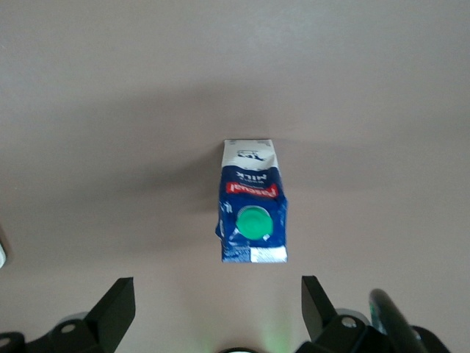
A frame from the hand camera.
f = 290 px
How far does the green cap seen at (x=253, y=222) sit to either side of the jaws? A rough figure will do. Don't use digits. right three centimetres
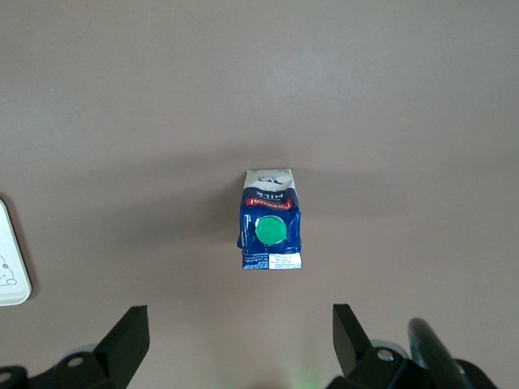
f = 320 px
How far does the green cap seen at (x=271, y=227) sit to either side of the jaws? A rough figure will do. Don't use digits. right two centimetres
